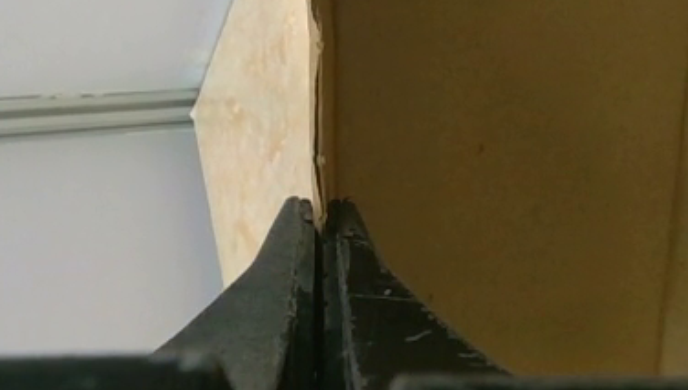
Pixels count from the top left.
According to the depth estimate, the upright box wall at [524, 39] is 17 cm from the camera.
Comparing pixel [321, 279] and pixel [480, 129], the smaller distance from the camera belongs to pixel [321, 279].
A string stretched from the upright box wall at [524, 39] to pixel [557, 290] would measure 6 cm.
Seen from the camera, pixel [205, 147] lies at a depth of 73 cm.
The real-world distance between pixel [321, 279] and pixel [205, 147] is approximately 64 cm.
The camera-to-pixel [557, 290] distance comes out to 19 cm.
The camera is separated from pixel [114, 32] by 66 cm.
